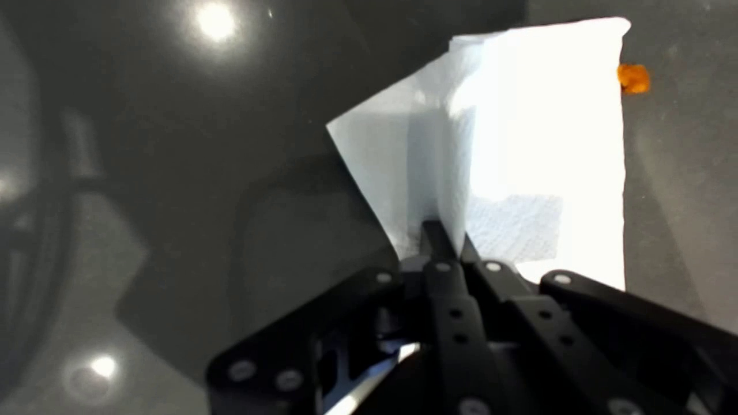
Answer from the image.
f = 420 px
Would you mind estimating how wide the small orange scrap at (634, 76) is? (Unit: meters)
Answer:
Somewhere near 0.012 m.
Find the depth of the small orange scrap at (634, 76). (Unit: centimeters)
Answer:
Roughly 15.7 cm from the viewpoint.
